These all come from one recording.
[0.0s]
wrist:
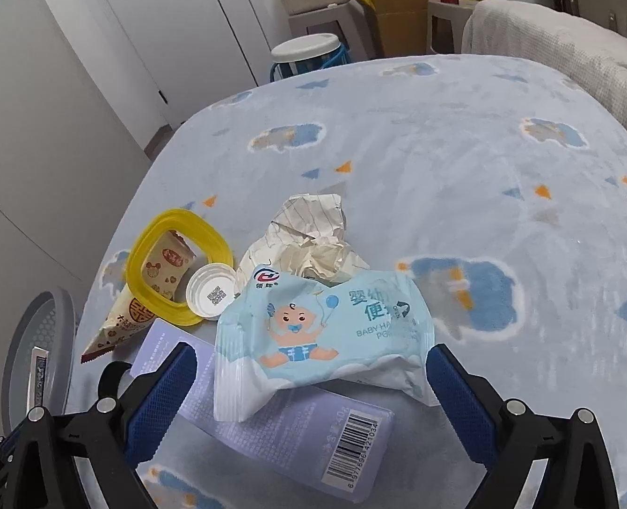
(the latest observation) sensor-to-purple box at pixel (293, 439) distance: 10.3 cm
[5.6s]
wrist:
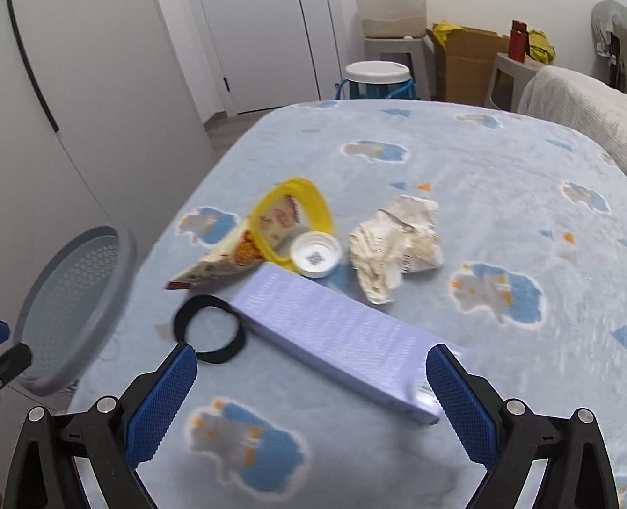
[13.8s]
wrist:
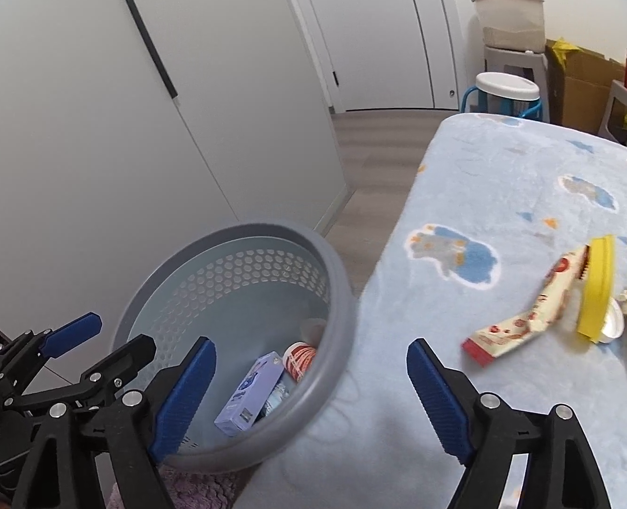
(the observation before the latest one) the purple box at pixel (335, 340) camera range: 16.1 cm
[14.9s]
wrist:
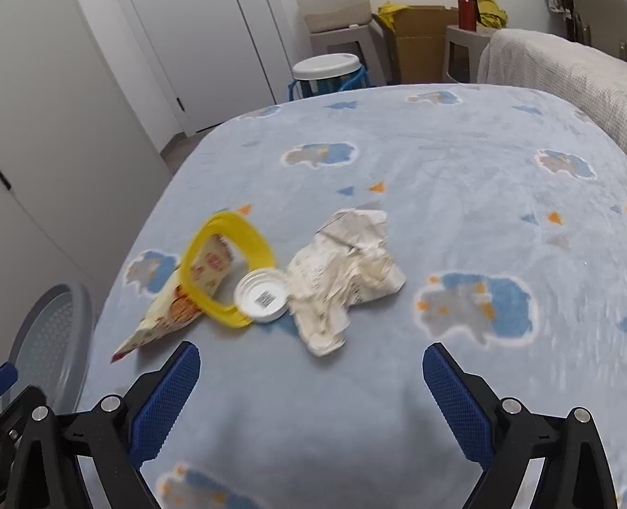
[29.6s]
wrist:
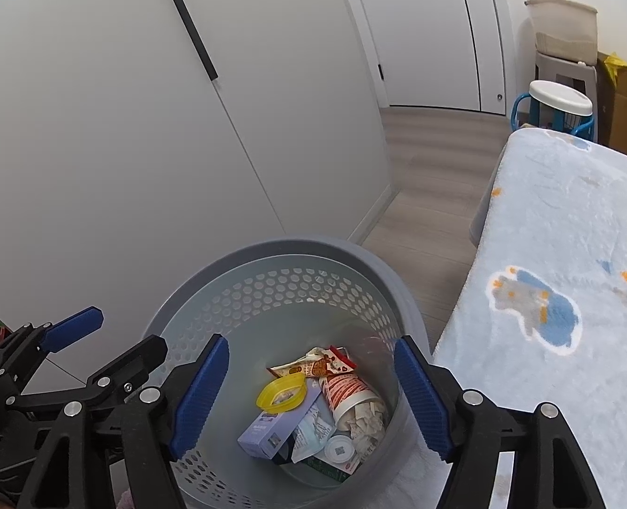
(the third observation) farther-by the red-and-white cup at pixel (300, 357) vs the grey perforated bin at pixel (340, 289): 19.1 cm
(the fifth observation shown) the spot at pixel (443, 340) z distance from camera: 17.9 cm
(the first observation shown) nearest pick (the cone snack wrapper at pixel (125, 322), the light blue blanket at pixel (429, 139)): the cone snack wrapper
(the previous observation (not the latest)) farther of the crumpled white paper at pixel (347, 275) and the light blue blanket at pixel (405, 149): the light blue blanket
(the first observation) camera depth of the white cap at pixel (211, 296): 19.4 cm
